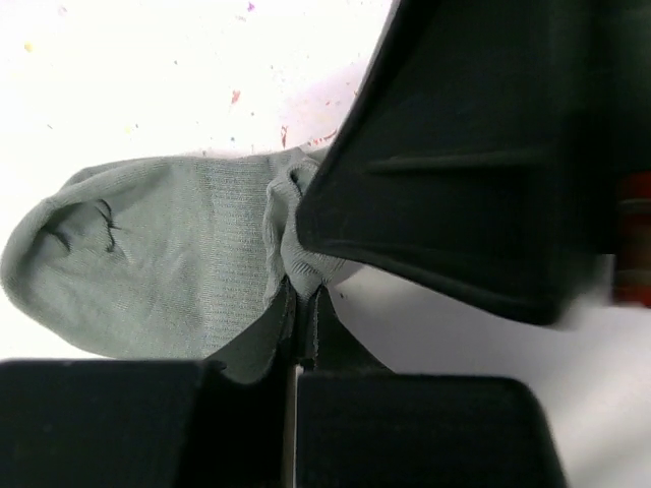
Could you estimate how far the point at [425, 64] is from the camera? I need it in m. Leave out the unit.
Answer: 0.08
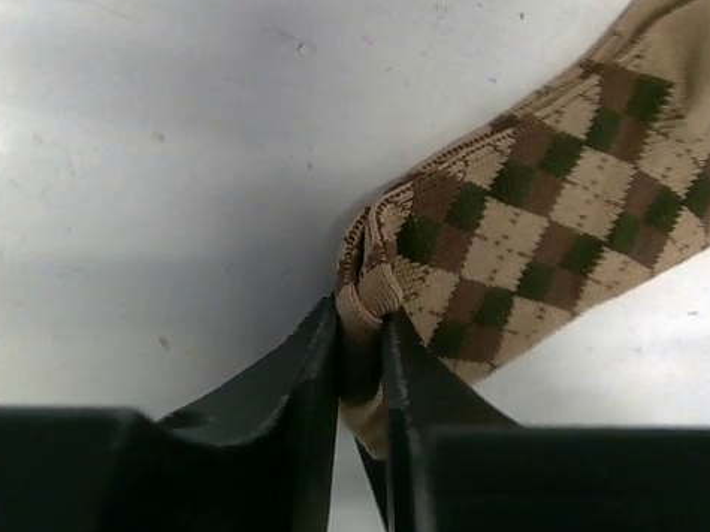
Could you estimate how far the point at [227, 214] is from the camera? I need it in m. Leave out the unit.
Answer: 0.14
